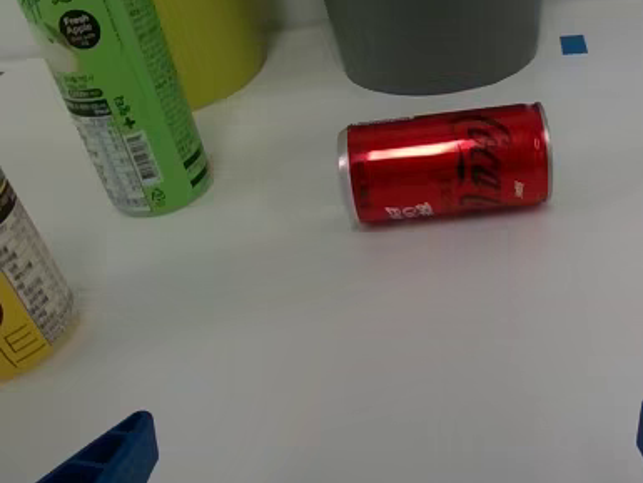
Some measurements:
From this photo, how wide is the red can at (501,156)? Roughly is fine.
Around 5 cm across.
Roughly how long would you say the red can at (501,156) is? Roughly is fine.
Approximately 10 cm.
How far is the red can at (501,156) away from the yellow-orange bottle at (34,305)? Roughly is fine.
Roughly 23 cm.
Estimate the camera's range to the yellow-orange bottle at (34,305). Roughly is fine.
The yellow-orange bottle at (34,305) sits about 29 cm away.
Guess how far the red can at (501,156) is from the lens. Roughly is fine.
Somewhere near 32 cm.
